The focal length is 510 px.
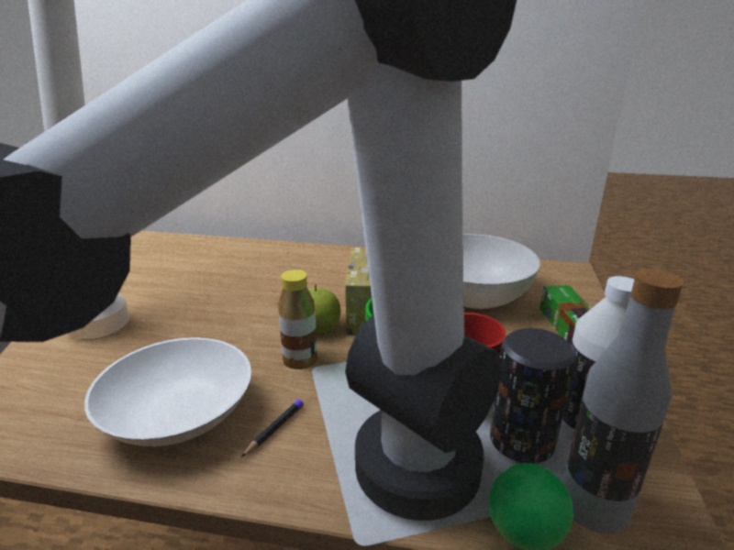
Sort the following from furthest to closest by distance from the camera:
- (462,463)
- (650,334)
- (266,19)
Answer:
1. (462,463)
2. (650,334)
3. (266,19)

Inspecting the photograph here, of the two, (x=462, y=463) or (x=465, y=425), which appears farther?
(x=462, y=463)

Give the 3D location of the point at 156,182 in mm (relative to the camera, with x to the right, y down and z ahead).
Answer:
(-112, -49, 273)

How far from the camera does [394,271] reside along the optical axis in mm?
356

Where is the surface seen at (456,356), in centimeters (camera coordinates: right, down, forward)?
(6.9, 6.3, 39.8)

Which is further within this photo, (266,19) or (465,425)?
(465,425)

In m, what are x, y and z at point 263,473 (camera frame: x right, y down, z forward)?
(-0.100, 0.193, 0.499)

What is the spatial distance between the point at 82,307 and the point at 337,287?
0.56 meters

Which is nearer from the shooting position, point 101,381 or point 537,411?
point 537,411

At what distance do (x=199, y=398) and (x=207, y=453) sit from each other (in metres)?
0.09

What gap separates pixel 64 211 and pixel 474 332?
16.93 inches

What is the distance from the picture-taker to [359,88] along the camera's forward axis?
0.30m

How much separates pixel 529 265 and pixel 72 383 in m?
0.65

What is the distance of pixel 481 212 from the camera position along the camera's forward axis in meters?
0.97

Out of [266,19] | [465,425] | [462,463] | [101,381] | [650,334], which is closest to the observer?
[266,19]

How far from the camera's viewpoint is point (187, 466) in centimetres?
50.7

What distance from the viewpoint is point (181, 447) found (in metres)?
0.53

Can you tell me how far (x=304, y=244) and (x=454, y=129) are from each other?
0.71m

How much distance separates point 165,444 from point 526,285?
0.50 meters

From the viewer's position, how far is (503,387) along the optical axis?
0.49 m

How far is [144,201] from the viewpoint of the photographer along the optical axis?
0.911ft

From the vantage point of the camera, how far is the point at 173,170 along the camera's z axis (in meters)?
0.27

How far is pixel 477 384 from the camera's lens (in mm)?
418
